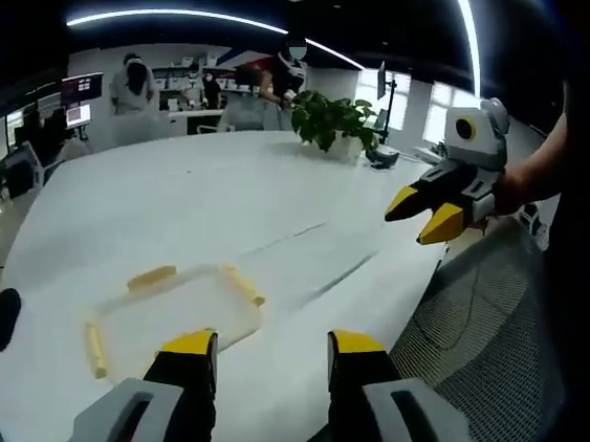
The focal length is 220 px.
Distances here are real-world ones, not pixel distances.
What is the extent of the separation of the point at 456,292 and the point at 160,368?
35.5 centimetres

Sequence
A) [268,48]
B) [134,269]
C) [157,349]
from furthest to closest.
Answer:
[268,48], [134,269], [157,349]

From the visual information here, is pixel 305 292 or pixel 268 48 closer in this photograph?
pixel 305 292

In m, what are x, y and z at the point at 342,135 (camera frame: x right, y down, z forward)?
(0.187, -0.337, 0.820)

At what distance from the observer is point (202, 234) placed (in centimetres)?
31.7

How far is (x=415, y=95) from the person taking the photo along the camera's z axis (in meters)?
4.452

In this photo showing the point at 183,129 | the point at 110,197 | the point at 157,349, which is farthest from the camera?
the point at 183,129

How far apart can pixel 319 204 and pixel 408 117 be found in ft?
18.895

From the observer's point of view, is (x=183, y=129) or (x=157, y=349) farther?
(x=183, y=129)

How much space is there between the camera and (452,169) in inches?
8.37

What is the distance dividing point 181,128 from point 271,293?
3.071 metres

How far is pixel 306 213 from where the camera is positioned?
1.405 ft

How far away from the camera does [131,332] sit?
0.155 meters

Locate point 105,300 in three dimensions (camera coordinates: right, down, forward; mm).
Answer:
(-217, 89, 173)

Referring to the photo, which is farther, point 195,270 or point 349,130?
point 349,130

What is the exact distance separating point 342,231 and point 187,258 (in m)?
0.258

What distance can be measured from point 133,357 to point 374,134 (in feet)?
3.129

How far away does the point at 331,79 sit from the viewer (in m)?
5.515

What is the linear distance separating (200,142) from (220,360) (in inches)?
36.12

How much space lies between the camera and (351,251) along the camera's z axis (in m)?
0.340

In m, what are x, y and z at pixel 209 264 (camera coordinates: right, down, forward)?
(-0.109, 0.055, 0.264)

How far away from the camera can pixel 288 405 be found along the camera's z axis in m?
0.134

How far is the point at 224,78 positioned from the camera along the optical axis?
4136 mm
